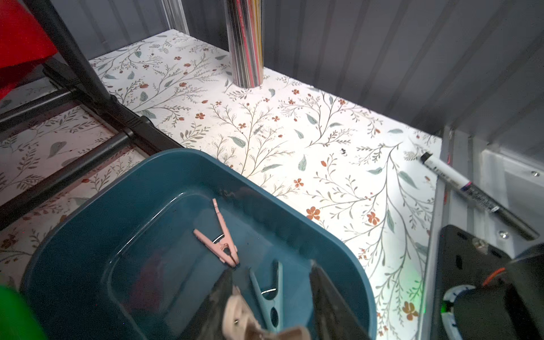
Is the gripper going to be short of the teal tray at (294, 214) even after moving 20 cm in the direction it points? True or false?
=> false
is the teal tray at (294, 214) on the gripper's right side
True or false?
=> true
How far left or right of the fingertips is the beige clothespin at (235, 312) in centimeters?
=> Probably 1.6 cm left.
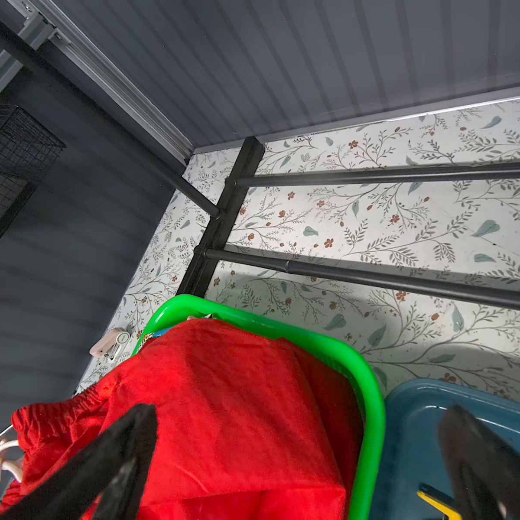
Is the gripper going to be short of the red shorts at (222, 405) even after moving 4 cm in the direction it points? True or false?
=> true
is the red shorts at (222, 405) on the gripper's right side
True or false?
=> false
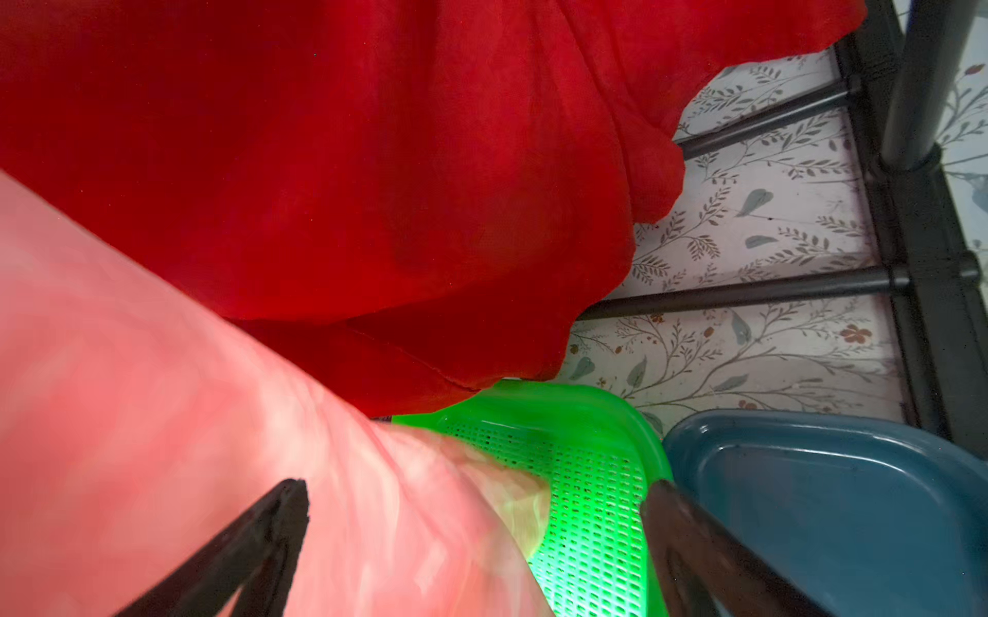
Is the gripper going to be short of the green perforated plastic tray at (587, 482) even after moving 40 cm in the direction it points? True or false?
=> false
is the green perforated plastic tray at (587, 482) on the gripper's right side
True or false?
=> true
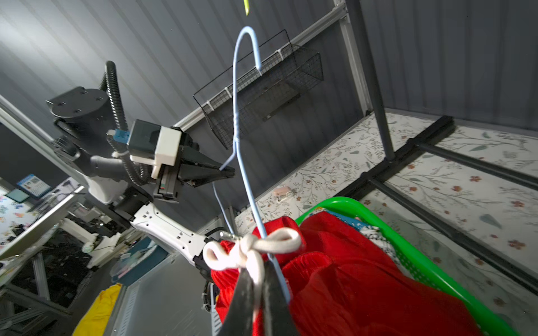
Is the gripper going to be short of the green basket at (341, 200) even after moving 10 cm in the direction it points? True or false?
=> true
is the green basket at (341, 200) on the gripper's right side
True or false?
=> true
